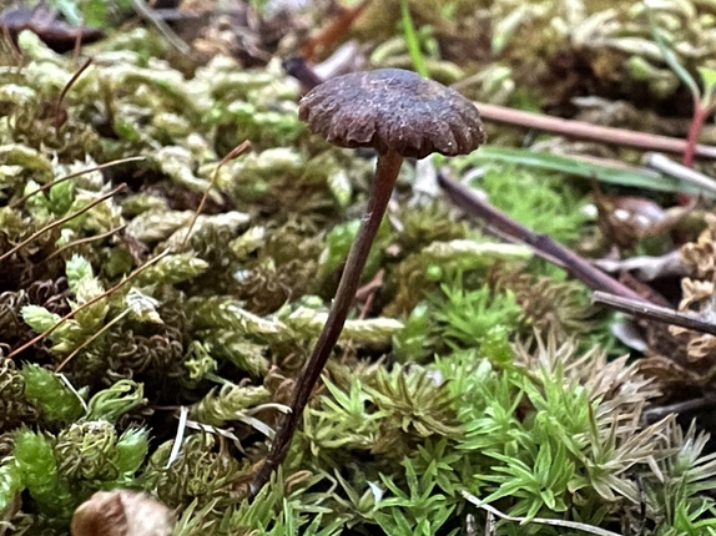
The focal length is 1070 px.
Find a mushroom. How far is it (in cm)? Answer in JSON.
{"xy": [393, 137], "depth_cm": 9.1}
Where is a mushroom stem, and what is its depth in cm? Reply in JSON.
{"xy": [334, 315], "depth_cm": 9.8}
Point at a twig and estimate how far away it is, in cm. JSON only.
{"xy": [595, 132], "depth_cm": 15.7}
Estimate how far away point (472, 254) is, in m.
0.126
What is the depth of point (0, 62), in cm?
13.0
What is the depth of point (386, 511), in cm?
9.7
